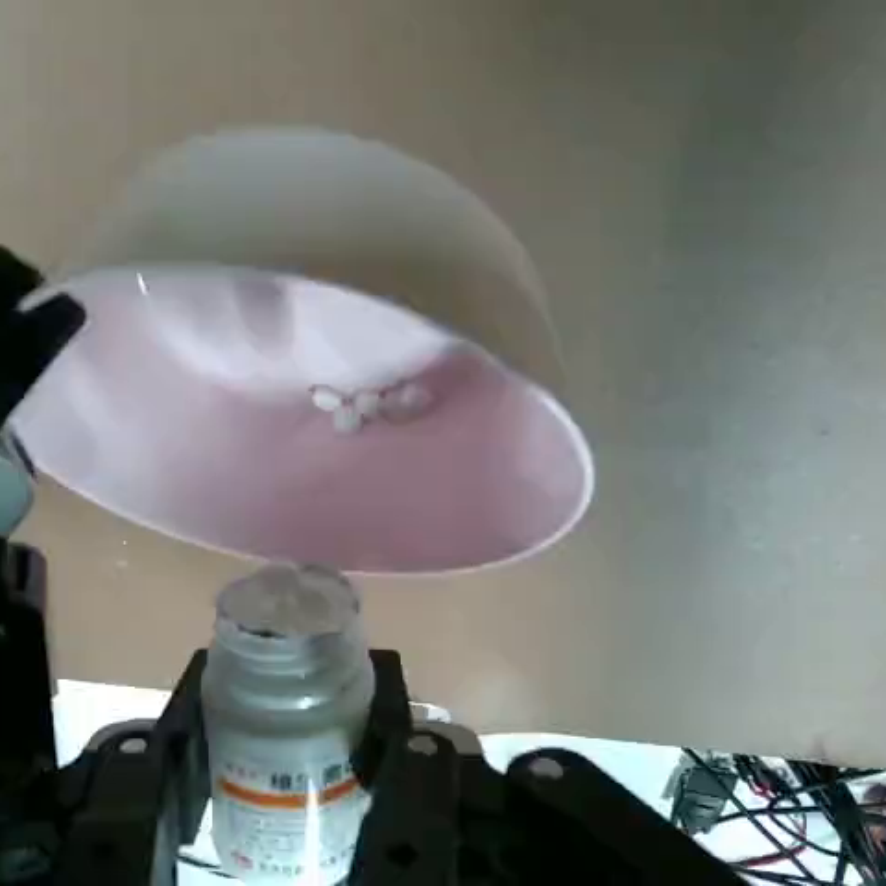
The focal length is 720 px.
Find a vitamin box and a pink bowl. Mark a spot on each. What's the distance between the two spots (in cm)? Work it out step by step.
Vitamin box: at (288, 709), depth ~ 11.9 cm
Pink bowl: at (299, 434), depth ~ 20.1 cm
Difference across the image ~ 4.8 cm
Depth difference = 20.1 - 11.9 = 8.2 cm
Total distance = sqrt(difference across the image**2 + depth difference**2) = sqrt(4.8**2 + 8.2**2) = 9.5 cm
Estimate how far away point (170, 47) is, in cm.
28.5
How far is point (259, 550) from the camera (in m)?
0.195
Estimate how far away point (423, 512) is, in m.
0.187
